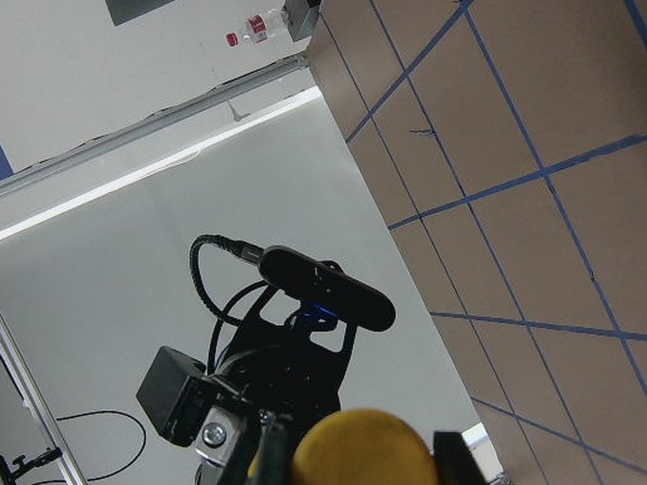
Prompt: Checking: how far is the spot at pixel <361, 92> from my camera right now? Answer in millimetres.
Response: Somewhere near 1225 millimetres.

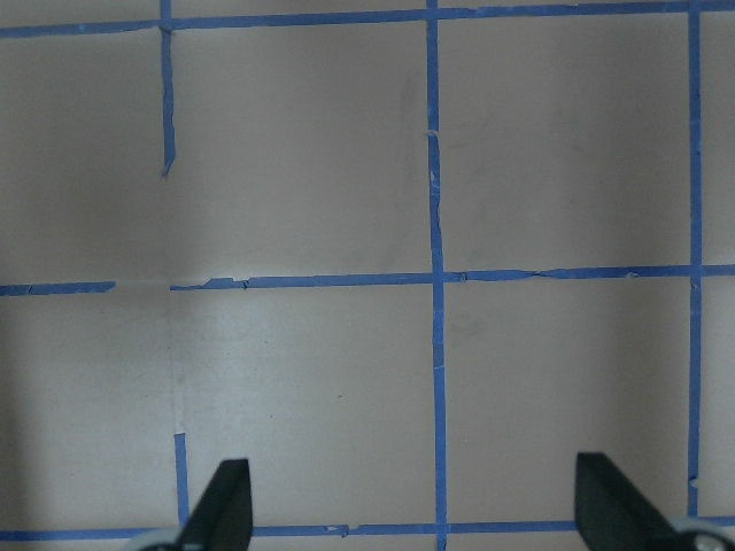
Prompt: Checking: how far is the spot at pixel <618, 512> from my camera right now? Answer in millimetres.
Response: Somewhere near 119 millimetres.

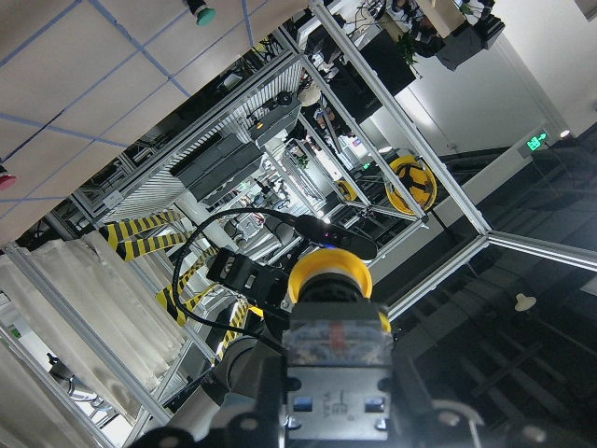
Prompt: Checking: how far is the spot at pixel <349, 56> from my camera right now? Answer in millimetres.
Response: Somewhere near 1292 millimetres.

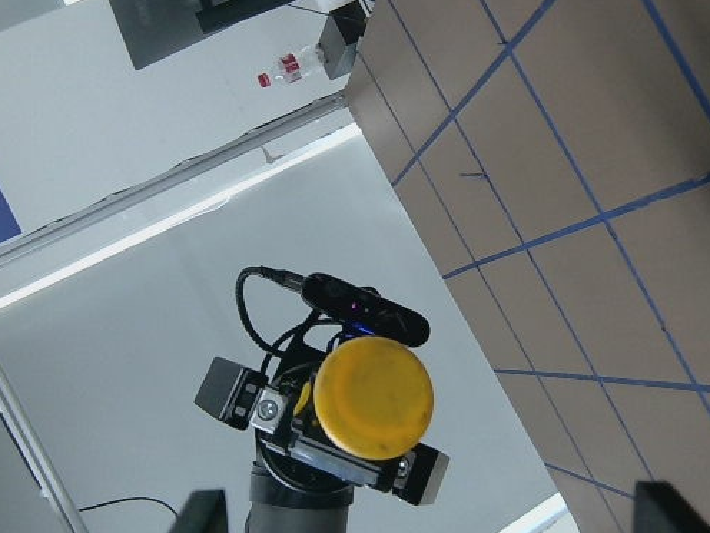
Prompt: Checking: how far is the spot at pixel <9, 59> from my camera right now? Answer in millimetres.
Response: Somewhere near 2542 millimetres.

